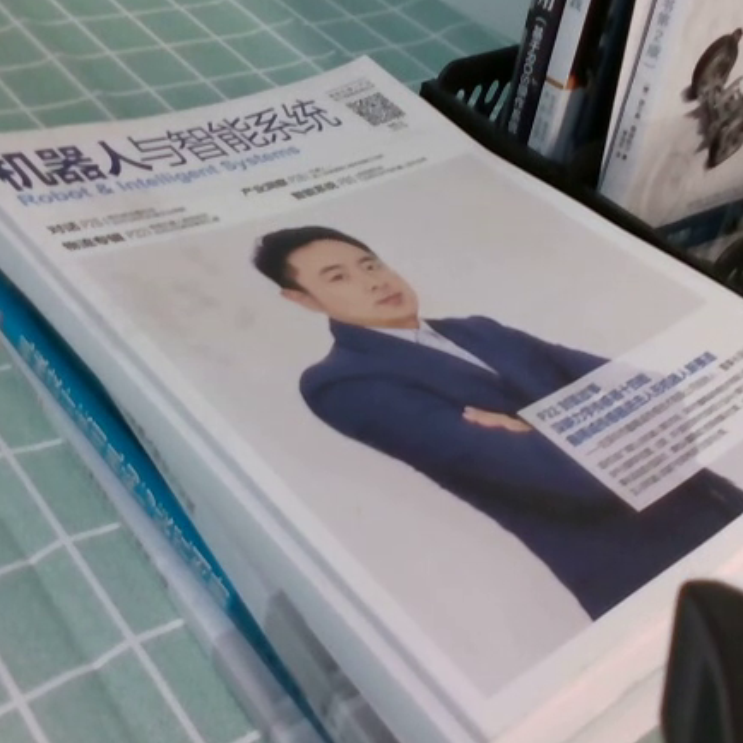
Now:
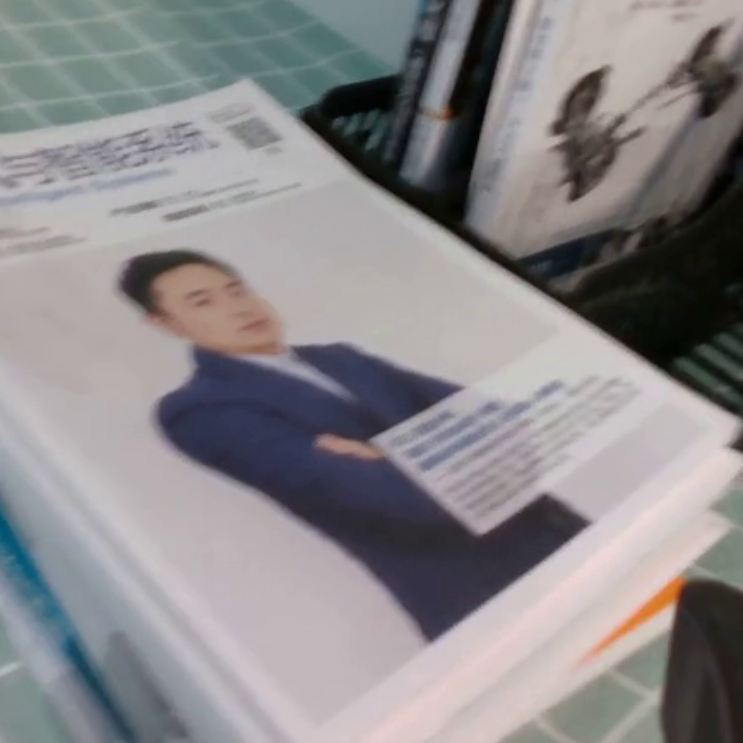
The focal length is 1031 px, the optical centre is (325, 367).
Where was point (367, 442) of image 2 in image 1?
[513, 415]
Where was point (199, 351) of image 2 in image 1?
[337, 325]
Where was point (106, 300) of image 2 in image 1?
[244, 276]
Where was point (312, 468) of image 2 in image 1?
[460, 440]
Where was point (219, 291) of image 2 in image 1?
[353, 266]
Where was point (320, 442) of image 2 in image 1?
[466, 415]
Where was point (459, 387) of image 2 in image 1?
[605, 360]
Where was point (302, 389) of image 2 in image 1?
[443, 363]
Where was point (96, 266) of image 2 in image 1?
[232, 243]
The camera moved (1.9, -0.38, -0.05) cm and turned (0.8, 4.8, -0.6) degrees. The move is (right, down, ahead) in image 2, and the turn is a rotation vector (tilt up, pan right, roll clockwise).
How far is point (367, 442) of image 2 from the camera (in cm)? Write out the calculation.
Same point in image 1: (513, 415)
Lens distortion: small
Corrected for the turn = (513, 415) rotated by (-0.8, -4.8, 0.6) degrees = (424, 430)
Shift in x = 424 - 367 = 57 px
Pixels from centre = 424 - 325 = 99 px
Depth = (focal length · move right - pixels from centre · move ahead) / shift = (1031 · 1.9 - 99 · (-0.05)) / 57 = (1958.9 - (-4.95)) / 57 = 1963.85 / 57 = 34.5 cm
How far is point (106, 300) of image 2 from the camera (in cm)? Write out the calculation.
Same point in image 1: (244, 276)
Lens distortion: small
Corrected for the turn = (244, 276) rotated by (-0.8, -4.8, 0.6) degrees = (157, 288)
Shift in x = 157 - 106 = 51 px
Pixels from centre = 157 - 325 = -168 px
Depth = (focal length · move right - pixels from centre · move ahead) / shift = (1031 · 1.9 - (-168) · (-0.05)) / 51 = (1958.9 - 8.4) / 51 = 1950.5 / 51 = 38.2 cm
